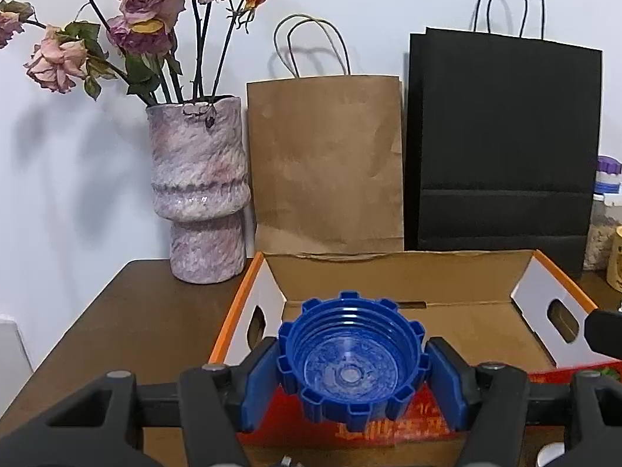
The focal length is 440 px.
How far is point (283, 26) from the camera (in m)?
0.564
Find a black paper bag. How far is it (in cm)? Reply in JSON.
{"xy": [502, 113], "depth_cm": 51.5}
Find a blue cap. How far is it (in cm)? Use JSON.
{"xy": [352, 357], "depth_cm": 15.3}
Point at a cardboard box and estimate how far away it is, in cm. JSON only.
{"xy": [509, 307], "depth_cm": 51.1}
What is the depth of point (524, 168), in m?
0.538
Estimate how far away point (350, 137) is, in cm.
56.4
